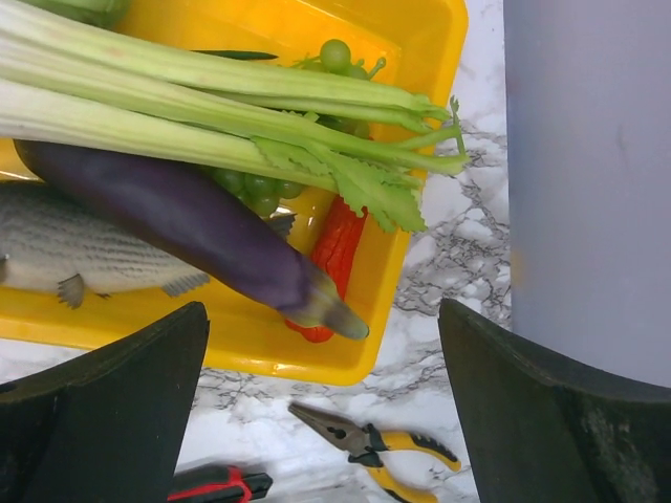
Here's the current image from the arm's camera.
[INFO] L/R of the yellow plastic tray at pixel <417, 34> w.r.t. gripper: Right.
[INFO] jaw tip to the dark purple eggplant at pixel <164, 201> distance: 0.10 m.
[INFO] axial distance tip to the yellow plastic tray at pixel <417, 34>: 0.20 m.
